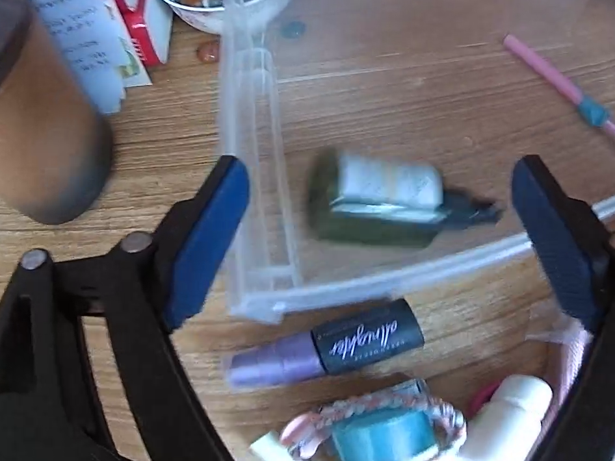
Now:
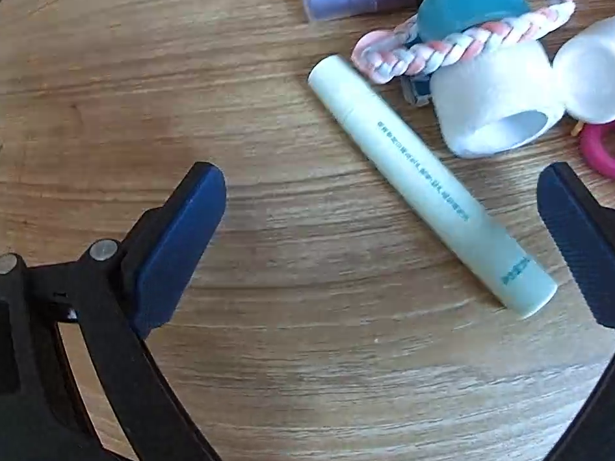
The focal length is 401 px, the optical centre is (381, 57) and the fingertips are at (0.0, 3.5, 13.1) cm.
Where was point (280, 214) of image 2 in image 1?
out of view
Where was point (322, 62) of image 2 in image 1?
[258, 440]
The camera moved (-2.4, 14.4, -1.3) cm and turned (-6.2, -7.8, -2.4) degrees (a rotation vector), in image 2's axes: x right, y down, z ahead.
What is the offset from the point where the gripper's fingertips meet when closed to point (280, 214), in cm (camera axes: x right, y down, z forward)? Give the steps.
Match in image 1: out of view, so can't triangulate
Depth by eye ~ 11.8 cm
Right of the camera ~ -3.2 cm
Down from the camera ~ 5.0 cm
From the fingertips = (right, down, depth) - fingertips = (-3.2, 5.0, 11.8) - (0.0, 3.5, 13.1) = (-3.2, 1.5, -1.3) cm
If I closed now, would that point be between the fingertips? maybe
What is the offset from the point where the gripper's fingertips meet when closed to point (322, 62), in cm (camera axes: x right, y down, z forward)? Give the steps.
Match in image 1: (258, 440)
Lens distortion: too large to triangulate
Depth by eye ~ 14.1 cm
Right of the camera = (x - centre x) * depth / focal length = (322 - 381) * 14.1 / 401 = -2.1 cm
Down from the camera = (y - centre y) * depth / focal length = (62 - 57) * 14.1 / 401 = 0.2 cm
From the fingertips = (right, down, depth) - fingertips = (-2.1, 0.2, 14.1) - (0.0, 3.5, 13.1) = (-2.1, -3.3, 1.0) cm
If I closed now, would that point be between the fingertips? no
